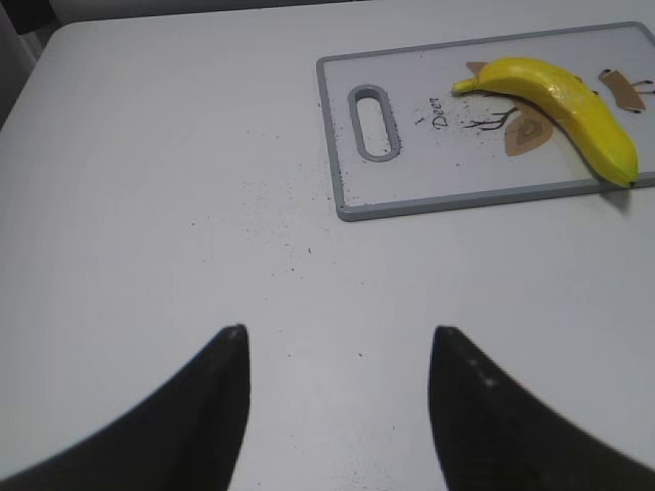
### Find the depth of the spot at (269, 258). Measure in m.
approx. 0.407 m

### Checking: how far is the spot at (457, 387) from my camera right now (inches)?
approx. 3.8 in

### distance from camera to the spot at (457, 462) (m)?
approx. 0.099 m

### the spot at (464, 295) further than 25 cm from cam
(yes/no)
yes

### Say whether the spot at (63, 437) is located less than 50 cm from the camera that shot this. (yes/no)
yes

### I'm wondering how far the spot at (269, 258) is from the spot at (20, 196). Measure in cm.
approx. 24.8 cm

